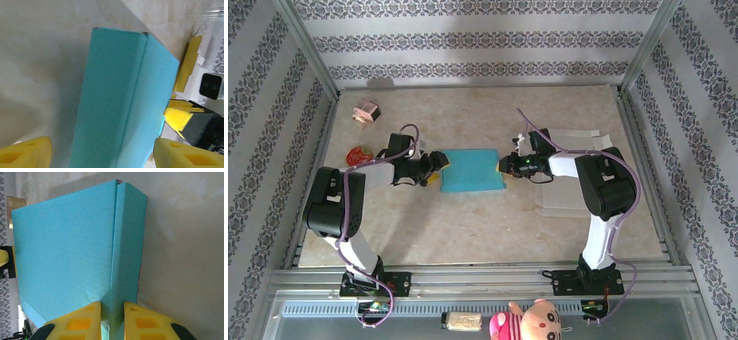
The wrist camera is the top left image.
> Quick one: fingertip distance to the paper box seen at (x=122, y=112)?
About 3.2 cm.
